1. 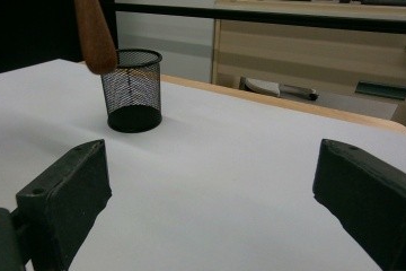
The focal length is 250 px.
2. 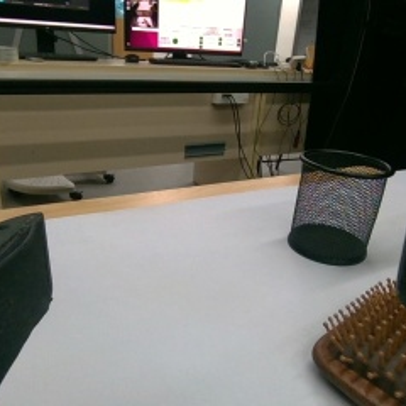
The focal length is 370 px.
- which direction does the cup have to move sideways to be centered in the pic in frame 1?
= right
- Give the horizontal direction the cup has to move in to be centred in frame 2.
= left
